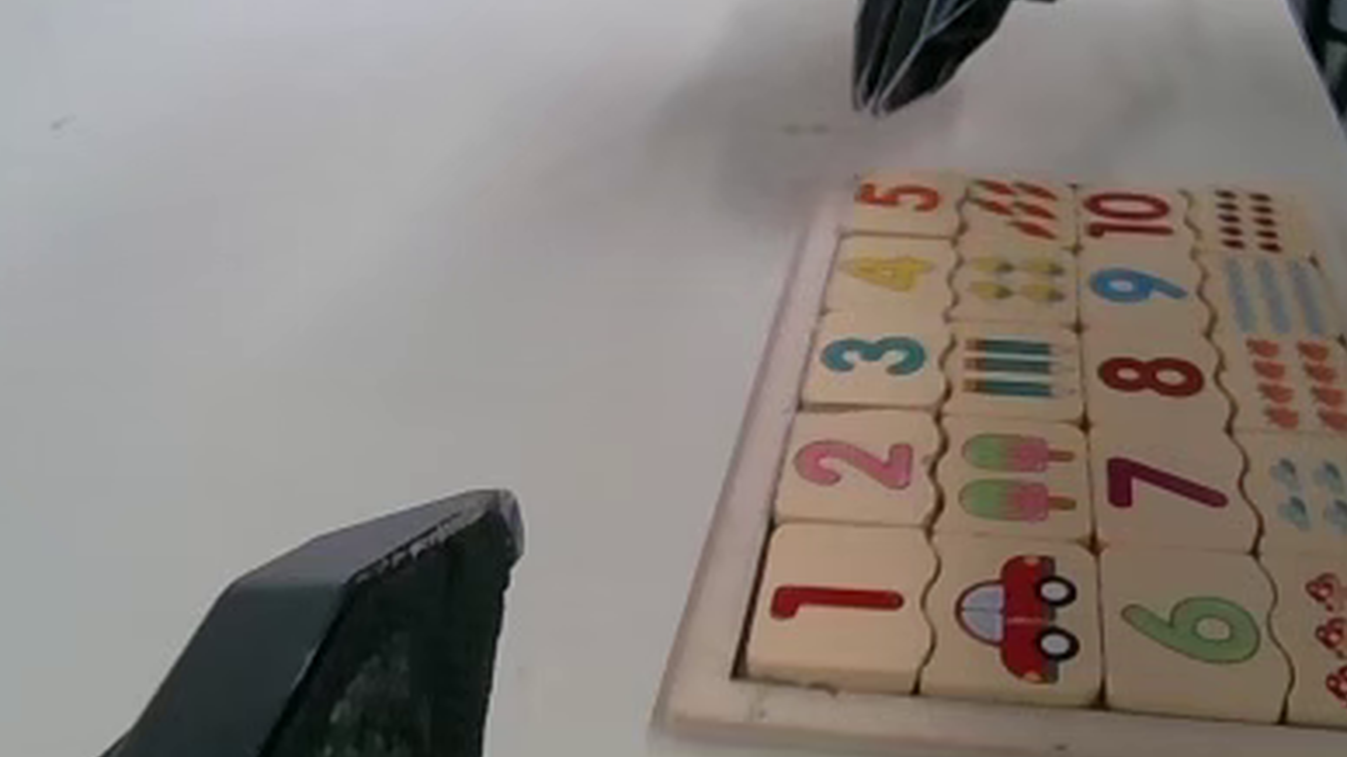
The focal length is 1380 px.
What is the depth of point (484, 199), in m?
0.350
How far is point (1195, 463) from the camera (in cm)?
25.7
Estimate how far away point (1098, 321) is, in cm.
29.9
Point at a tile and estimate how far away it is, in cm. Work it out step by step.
Location: (1011, 605)
Opposite edges: (929, 614), (1099, 627)
Size in pixels = sqrt((1099 - 929)^2 + (627 - 614)^2) = 170 px
Real size: about 2.7 cm
Distance from the camera = focal length * real size / size in pixels = 1380 * 2.7 / 170 = 21.9 cm
